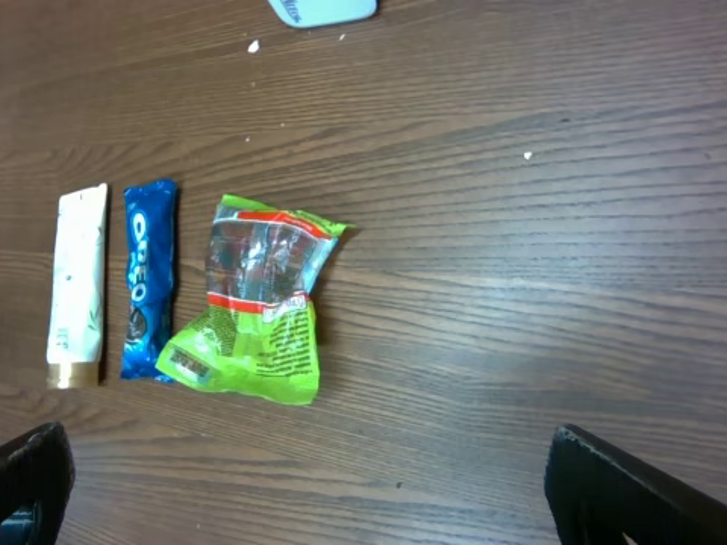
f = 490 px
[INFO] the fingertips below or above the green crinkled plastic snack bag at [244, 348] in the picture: below
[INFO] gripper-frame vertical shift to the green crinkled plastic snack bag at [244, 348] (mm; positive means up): -149
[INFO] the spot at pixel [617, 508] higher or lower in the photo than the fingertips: lower
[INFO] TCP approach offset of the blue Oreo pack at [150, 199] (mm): 387
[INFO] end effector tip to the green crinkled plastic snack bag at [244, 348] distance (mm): 303
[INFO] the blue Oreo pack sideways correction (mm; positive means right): -153
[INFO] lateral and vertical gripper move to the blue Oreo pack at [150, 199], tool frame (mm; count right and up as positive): (-153, -63)
